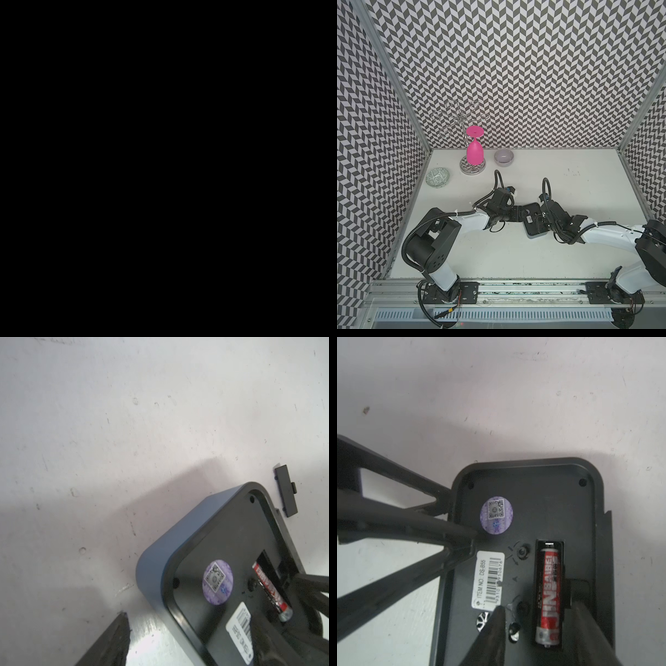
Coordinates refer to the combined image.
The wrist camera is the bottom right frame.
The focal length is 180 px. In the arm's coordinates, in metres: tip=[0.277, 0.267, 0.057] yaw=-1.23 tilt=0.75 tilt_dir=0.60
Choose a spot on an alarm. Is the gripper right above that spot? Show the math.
Alarm: pixel (536, 496)
Going straight down, the gripper lands at: (534, 594)
Error right in the picture ≈ 0.006 m
Error up in the picture ≈ 0.063 m
Picture right, in the arm's axes = (cos(yaw), sin(yaw)) = (cos(-1.23), sin(-1.23)) = (0.334, -0.942)
Picture up, in the arm's axes = (-sin(yaw), cos(yaw)) = (0.942, 0.334)
Move = error right * picture right + error up * picture up = 0.006 * (0.334, -0.942) + 0.063 * (0.942, 0.334) = (0.061, 0.015) m
Target = tip + move = (0.277, 0.267) + (0.061, 0.015) = (0.338, 0.282) m
Distance to move = sqrt(0.061^2 + 0.015^2) = 0.063 m
Lined up (within 0.02 m)? 0.063 >= 0.02, so no
